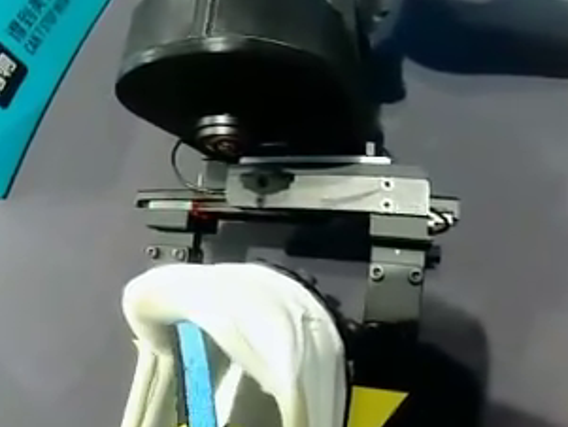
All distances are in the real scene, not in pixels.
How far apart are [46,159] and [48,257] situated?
0.353ft

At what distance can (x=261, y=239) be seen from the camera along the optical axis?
8.95 inches

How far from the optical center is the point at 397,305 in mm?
131

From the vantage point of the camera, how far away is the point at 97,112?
1.067ft

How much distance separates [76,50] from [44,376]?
360 millimetres

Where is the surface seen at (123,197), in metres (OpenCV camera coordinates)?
(-0.114, -0.014, 0.270)

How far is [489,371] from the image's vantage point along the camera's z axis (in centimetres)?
16.6

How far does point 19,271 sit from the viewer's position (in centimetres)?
26.8

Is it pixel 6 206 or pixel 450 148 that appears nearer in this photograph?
pixel 450 148

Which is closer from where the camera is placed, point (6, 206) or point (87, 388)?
point (87, 388)

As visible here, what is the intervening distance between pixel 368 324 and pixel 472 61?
217 mm

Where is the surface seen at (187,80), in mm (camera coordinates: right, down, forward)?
(-23, -34, 95)

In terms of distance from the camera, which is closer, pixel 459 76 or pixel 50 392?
pixel 50 392

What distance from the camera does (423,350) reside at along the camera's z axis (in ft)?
0.587

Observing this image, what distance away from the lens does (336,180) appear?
0.138 metres

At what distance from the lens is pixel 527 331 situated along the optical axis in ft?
0.554

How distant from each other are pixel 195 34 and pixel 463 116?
199mm

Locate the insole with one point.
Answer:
(193, 390)
